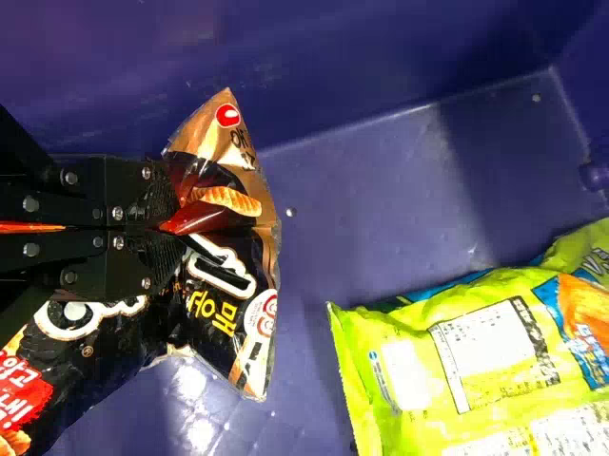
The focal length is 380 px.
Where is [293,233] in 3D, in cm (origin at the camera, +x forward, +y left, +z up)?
(25.7, 1.0, -0.5)

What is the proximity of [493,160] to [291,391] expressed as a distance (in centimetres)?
20.7

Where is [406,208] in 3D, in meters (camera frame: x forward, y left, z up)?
(0.255, -0.067, 0.012)

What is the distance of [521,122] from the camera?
25.8cm

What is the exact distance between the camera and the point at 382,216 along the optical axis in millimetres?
255

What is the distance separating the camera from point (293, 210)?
0.260 metres

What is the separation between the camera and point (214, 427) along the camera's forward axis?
0.245 metres

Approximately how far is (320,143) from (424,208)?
0.279 ft

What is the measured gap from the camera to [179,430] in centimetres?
24.6

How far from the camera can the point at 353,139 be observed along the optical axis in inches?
10.36

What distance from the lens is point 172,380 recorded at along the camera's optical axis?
9.85 inches

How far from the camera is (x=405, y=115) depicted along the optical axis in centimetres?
26.3

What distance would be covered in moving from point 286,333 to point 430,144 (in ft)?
0.533

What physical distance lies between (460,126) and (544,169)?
64 mm
